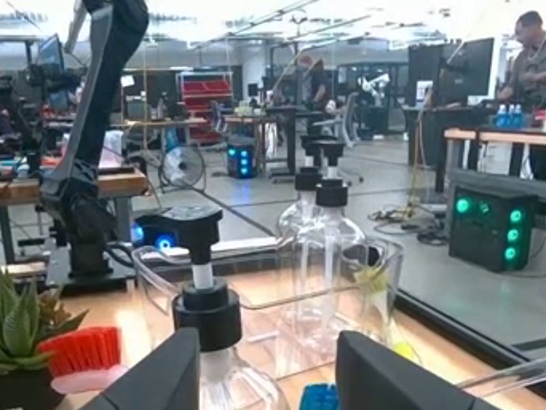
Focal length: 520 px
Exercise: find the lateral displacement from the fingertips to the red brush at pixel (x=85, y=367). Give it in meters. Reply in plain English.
Just about 0.110 metres to the left.
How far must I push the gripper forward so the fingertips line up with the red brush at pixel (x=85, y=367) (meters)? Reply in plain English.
About 0.247 metres, forward only.
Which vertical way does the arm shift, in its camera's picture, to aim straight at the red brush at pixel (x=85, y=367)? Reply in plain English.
Down, toward the red brush at pixel (x=85, y=367).
